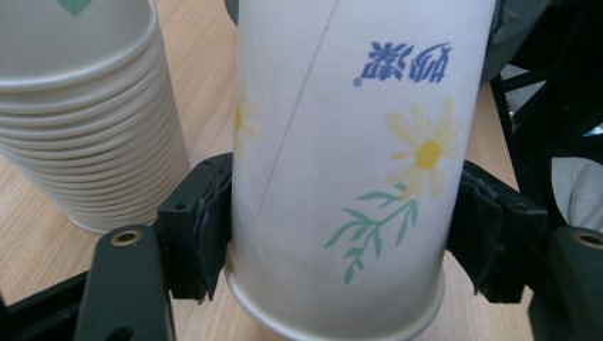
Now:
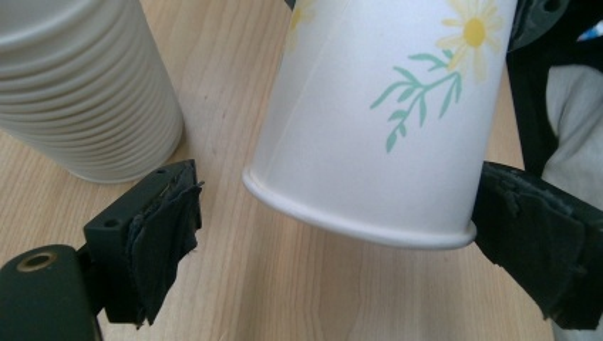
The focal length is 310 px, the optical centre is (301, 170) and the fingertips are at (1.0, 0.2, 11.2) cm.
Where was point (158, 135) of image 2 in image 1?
[163, 189]
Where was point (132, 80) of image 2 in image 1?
[147, 132]
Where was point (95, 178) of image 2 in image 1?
[92, 227]
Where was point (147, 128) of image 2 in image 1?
[154, 180]
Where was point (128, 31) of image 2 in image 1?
[148, 92]
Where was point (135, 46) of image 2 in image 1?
[153, 105]
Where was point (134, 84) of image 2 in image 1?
[147, 136]
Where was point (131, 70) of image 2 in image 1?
[147, 123]
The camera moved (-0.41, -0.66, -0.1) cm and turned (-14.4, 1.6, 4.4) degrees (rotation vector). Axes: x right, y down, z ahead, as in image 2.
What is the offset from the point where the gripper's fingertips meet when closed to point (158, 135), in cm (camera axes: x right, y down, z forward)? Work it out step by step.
Match in image 1: (163, 189)
Lens distortion: small
With the camera's turn undone = (163, 189) rotated by (14.4, -1.6, -4.4) degrees = (150, 121)
Shift in y = 121 − 135 = -14 px
Pixels from centre = 121 − 170 = -49 px
Depth = (focal length × move down − pixels from centre × move ahead) / shift = (310 × (-0.66) − (-49) × (-0.1)) / (-14) = (-204.6 − 4.9) / (-14) = -209.5 / (-14) = 15.0 cm
Right of the camera = (x − centre x) × depth / focal length = (158 − 301) × 15.0 / 310 = -6.9 cm
Down from the camera = (y − centre y) × depth / focal length = (135 − 170) × 15.0 / 310 = -1.7 cm
From the fingertips = (right, down, depth) − fingertips = (-6.9, -1.7, 15.0) − (1.0, 0.2, 11.2) = (-7.9, -1.9, 3.8) cm
Between the fingers? no
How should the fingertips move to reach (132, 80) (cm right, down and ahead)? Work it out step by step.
Match in image 1: (147, 132)
Lens distortion: small
With the camera's turn undone = (147, 132) rotated by (14.4, -1.6, -4.4) degrees = (120, 61)
Shift in y = 61 − 80 = -19 px
Pixels from centre = 61 − 170 = -109 px
Depth = (focal length × move down − pixels from centre × move ahead) / shift = (310 × (-0.66) − (-109) × (-0.1)) / (-19) = (-204.6 − 10.9) / (-19) = -215.5 / (-19) = 11.3 cm
Right of the camera = (x − centre x) × depth / focal length = (132 − 301) × 11.3 / 310 = -6.2 cm
Down from the camera = (y − centre y) × depth / focal length = (80 − 170) × 11.3 / 310 = -3.3 cm
From the fingertips = (right, down, depth) − fingertips = (-6.2, -3.3, 11.3) − (1.0, 0.2, 11.2) = (-7.2, -3.5, 0.1) cm
Between the fingers? no
